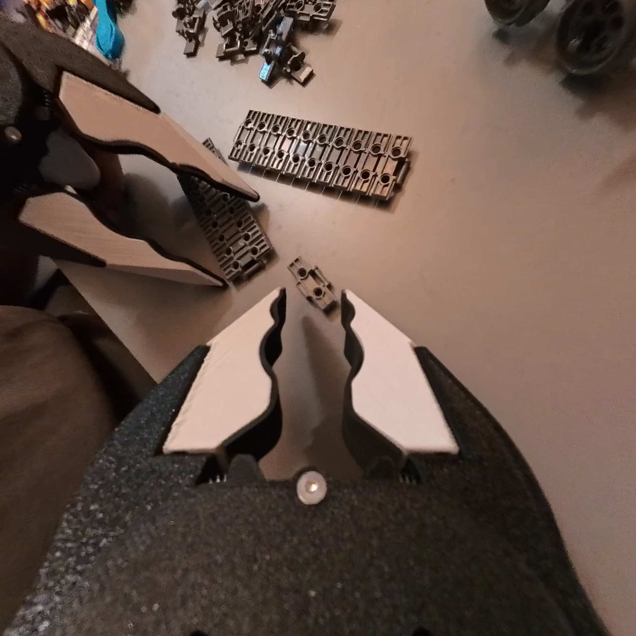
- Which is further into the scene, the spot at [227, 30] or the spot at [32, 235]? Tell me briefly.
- The spot at [227, 30], by depth.
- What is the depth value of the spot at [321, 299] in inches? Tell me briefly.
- It's 6.2 inches away.
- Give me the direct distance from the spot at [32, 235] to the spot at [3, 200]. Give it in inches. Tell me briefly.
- About 0.7 inches.
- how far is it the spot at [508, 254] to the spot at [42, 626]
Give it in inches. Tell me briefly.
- Roughly 7.3 inches.
